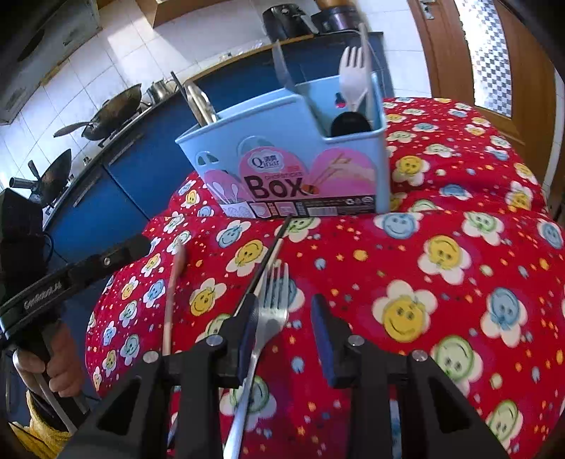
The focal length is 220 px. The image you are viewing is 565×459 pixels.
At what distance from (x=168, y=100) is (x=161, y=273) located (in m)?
0.620

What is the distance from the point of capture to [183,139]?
0.572 feet

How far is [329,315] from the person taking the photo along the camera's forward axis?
9.8 cm

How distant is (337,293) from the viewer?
13.7 cm

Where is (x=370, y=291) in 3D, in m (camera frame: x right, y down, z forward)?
(0.056, 0.029, 0.128)

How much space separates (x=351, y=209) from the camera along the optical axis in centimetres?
17.8

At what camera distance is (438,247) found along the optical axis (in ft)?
0.404

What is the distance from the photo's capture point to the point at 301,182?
0.169m

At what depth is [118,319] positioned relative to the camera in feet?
0.701

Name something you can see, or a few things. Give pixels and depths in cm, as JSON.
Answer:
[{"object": "metal fork", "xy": [272, 299], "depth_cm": 15.3}, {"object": "tablecloth", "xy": [441, 282], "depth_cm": 10.9}, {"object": "black chopstick", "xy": [268, 257], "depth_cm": 17.9}]

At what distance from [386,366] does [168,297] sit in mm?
209

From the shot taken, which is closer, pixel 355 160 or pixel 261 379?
pixel 261 379

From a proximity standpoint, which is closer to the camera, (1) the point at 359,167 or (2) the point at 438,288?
(2) the point at 438,288

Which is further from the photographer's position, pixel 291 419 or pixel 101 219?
pixel 101 219

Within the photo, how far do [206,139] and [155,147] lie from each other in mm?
590

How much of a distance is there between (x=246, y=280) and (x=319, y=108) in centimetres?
16.7

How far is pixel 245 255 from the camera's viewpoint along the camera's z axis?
0.636 feet

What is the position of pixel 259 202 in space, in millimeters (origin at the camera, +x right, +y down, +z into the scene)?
(-23, -41, 206)
